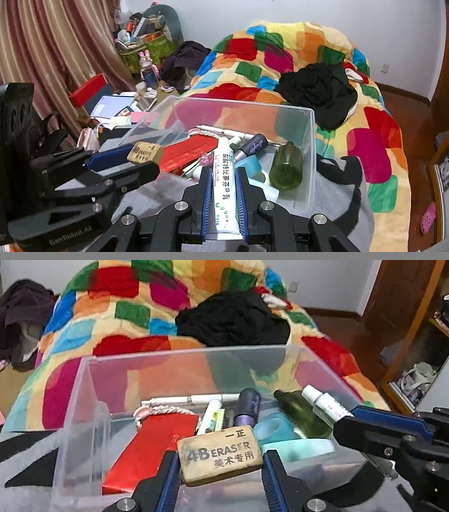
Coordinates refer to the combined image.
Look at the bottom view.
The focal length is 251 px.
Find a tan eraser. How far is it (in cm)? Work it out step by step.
Pixel: (219, 454)
Edge pixels: (214, 431), (224, 478)
Size in pixels = sqrt((224 - 214)^2 + (478 - 431)^2) = 48 px
True size: about 2.4 cm
Depth = focal length * true size / size in pixels = 251 * 2.4 / 48 = 12.5 cm
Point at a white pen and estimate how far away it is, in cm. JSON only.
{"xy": [190, 399], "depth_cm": 27.8}
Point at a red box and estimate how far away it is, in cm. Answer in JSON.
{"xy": [149, 453], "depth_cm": 20.3}
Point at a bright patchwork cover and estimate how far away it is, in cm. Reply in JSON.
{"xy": [149, 295], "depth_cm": 67.1}
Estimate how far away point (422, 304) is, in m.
0.949
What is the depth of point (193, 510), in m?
0.149
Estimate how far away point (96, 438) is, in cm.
22.5
